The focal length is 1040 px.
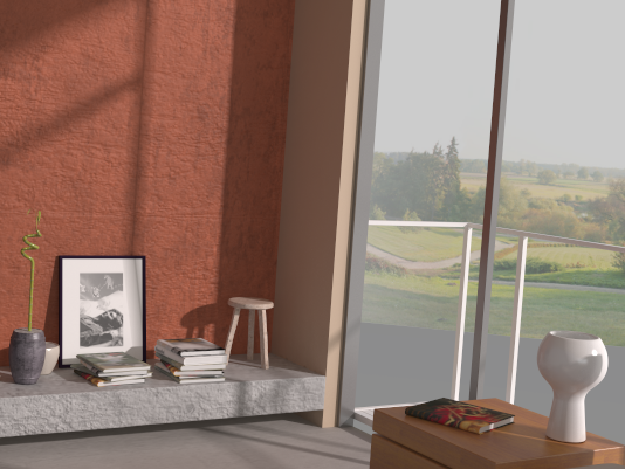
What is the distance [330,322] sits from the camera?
537 centimetres

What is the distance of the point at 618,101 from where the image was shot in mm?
21422

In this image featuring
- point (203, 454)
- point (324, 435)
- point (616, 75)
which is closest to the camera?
point (203, 454)

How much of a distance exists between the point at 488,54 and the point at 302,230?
55.5ft

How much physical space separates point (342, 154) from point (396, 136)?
16951 millimetres

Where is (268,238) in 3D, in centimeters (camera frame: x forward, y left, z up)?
(579, 25, -2)

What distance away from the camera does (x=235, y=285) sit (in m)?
5.71

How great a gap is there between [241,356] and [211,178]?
100cm

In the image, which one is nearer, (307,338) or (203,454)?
(203,454)

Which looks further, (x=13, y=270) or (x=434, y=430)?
(x=13, y=270)

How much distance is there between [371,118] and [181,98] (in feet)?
3.28

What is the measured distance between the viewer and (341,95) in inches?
209

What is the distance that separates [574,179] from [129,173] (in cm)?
1757

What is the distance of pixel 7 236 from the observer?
5.02 meters

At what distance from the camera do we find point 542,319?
22.0 meters

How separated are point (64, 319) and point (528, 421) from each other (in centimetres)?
251

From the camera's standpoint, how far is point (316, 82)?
5.51m

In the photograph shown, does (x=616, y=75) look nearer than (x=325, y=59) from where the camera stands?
No

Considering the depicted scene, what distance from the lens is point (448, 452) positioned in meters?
3.29

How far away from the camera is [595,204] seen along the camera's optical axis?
852 inches

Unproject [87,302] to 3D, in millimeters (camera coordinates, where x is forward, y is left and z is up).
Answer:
(5212, 1132, -340)

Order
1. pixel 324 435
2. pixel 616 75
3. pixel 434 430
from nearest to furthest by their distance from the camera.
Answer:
pixel 434 430 < pixel 324 435 < pixel 616 75

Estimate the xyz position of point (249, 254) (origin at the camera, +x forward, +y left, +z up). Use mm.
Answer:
(5735, 346, -109)
